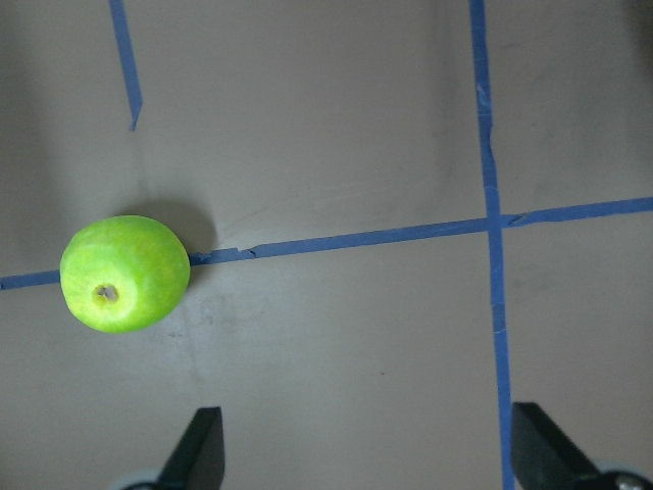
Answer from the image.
Which way is the apple from the gripper, left or right?
Left
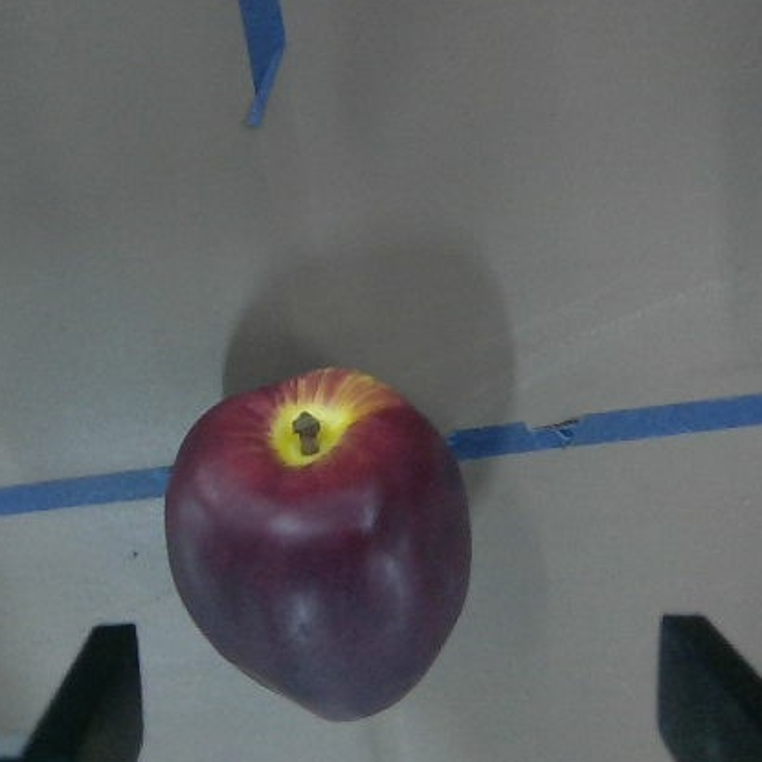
Which way is the apple from the gripper, left or right?
Left
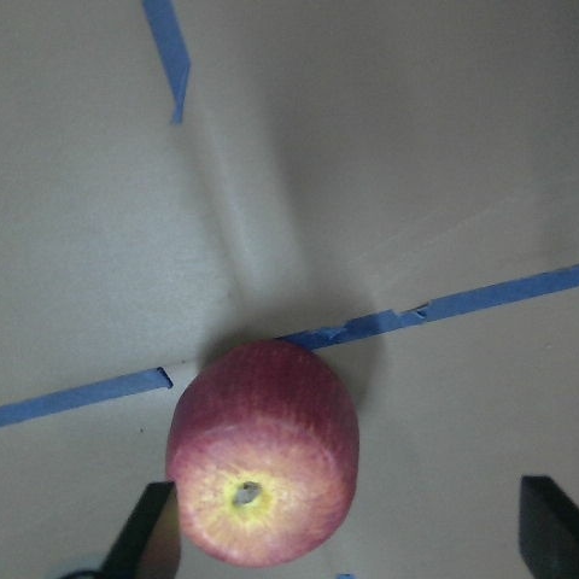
Which way is the apple from the gripper, left or right?
Left
